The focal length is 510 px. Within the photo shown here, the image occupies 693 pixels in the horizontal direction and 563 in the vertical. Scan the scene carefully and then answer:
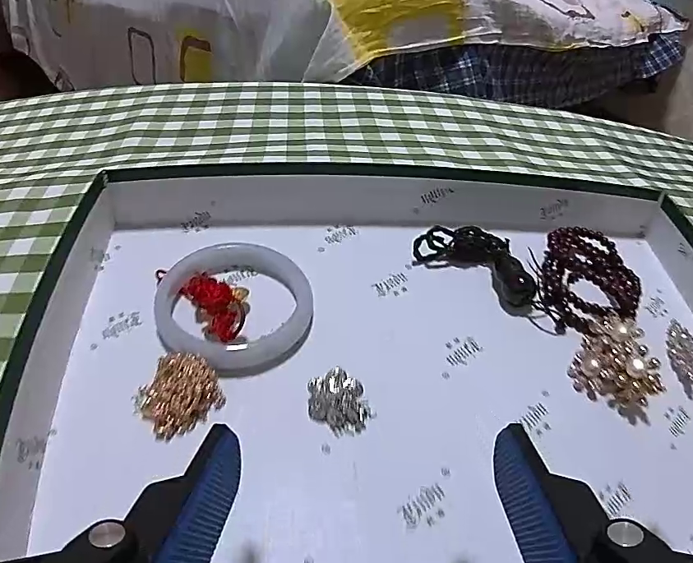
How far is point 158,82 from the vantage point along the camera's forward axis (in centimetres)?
71.3

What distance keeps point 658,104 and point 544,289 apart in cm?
167.3

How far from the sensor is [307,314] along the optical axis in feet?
0.699

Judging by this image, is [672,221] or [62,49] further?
[62,49]

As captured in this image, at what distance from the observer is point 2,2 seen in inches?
54.51

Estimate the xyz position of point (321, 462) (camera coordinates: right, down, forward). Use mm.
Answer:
(-9, 65, 174)

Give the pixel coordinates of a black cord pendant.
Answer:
(476, 256)

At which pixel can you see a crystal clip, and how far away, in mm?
[683, 354], 214 mm

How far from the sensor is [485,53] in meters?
0.626

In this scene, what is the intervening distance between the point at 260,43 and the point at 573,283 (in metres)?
0.435

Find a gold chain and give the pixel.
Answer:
[177, 395]

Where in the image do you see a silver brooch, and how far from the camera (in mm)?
(338, 399), 187 mm

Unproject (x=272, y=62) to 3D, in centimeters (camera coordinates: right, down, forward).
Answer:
(-8.1, -23.6, 50.6)

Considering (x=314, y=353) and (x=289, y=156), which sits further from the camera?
(x=289, y=156)

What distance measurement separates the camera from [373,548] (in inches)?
5.95

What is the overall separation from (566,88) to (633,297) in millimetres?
845

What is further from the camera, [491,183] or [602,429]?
[491,183]

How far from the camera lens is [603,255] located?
10.12 inches

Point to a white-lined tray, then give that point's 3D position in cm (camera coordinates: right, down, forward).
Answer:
(287, 198), at (-3.1, -4.3, 26.0)

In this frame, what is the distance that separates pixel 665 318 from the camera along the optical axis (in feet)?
0.789

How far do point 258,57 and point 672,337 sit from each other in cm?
49.4

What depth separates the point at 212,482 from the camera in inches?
3.85

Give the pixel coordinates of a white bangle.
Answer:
(302,306)
